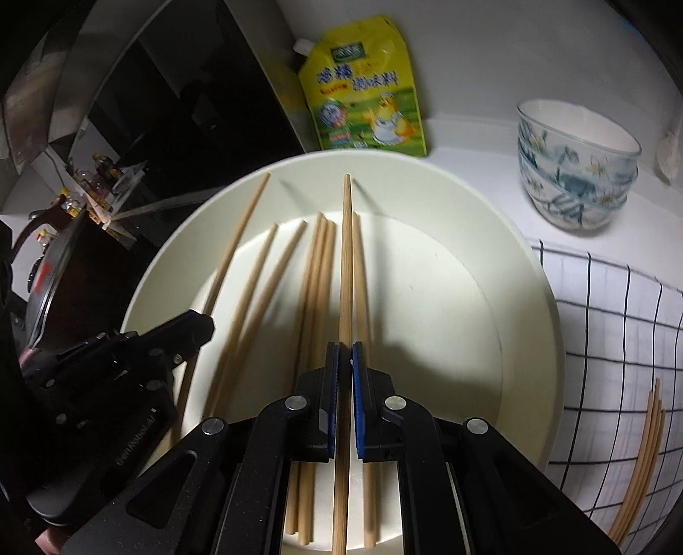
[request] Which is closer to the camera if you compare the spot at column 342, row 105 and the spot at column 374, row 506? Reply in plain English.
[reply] Weighing the spot at column 342, row 105 against the spot at column 374, row 506 for camera distance, the nearer is the spot at column 374, row 506.
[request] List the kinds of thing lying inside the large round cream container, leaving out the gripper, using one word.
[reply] Chopsticks
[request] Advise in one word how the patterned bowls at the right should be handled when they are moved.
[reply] Gently
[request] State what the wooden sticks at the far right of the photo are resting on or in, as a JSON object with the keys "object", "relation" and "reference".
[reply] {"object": "wooden sticks at the far right", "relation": "on", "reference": "white surface with a black grid pattern"}
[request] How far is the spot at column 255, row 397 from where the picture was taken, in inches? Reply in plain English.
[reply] The spot at column 255, row 397 is at a depth of 6.4 in.
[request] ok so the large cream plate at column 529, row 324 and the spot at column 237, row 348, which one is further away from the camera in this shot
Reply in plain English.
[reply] Given the large cream plate at column 529, row 324 and the spot at column 237, row 348, the farther one from the lens is the spot at column 237, row 348.
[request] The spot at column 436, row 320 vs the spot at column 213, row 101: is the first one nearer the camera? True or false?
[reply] true
